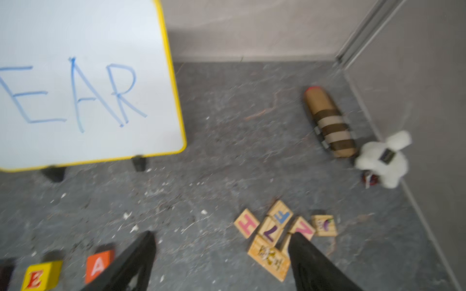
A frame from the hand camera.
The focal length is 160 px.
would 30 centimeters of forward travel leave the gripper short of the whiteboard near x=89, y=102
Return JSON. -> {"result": false}
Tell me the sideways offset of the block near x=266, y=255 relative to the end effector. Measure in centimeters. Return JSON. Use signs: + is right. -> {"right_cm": 6.1}
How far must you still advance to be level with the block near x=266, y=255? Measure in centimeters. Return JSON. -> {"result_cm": 8.9}
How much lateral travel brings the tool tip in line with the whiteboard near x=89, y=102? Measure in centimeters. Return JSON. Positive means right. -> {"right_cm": -18.0}
